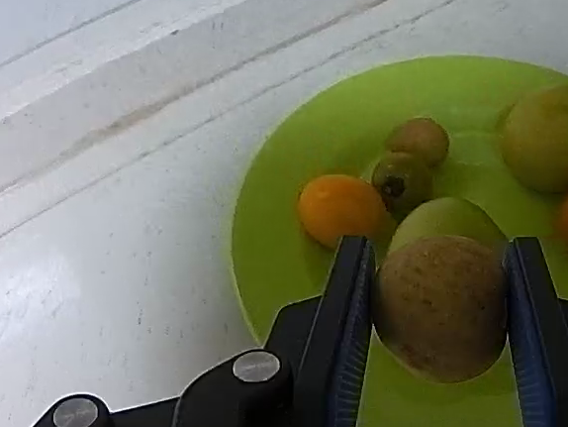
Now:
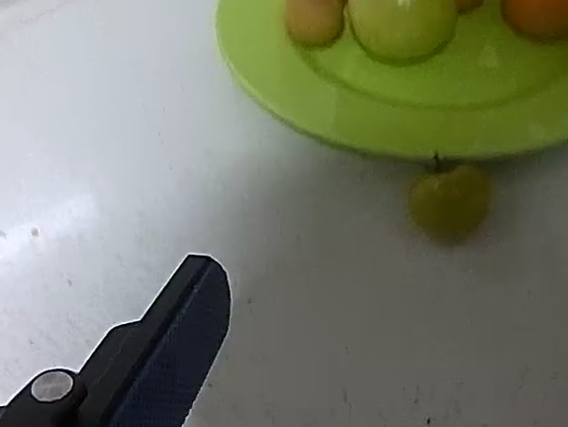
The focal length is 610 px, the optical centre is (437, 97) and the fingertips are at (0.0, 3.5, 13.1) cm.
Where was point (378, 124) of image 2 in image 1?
[442, 424]
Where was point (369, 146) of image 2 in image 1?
out of view
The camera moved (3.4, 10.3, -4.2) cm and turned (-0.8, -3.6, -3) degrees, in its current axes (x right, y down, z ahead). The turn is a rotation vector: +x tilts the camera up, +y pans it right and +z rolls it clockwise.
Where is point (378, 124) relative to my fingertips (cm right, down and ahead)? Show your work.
Same point in image 1: (442, 424)
Lens distortion: too large to triangulate
Depth ≈ 24.3 cm
Right of the camera = (x - centre x) * depth / focal length = (378 - 437) * 24.3 / 610 = -2.4 cm
Down from the camera = (y - centre y) * depth / focal length = (124 - 97) * 24.3 / 610 = 1.1 cm
From the fingertips = (right, down, depth) - fingertips = (-2.4, 1.1, 24.3) - (0.0, 3.5, 13.1) = (-2.4, -2.4, 11.2) cm
Between the fingers? no
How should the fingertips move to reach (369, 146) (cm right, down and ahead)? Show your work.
Same point in image 1: out of view, so can't triangulate
Depth ≈ 22.9 cm
Right of the camera = (x - centre x) * depth / focal length = (369 - 437) * 22.9 / 610 = -2.6 cm
Down from the camera = (y - centre y) * depth / focal length = (146 - 97) * 22.9 / 610 = 1.8 cm
From the fingertips = (right, down, depth) - fingertips = (-2.6, 1.8, 22.9) - (0.0, 3.5, 13.1) = (-2.6, -1.7, 9.8) cm
Between the fingers? no
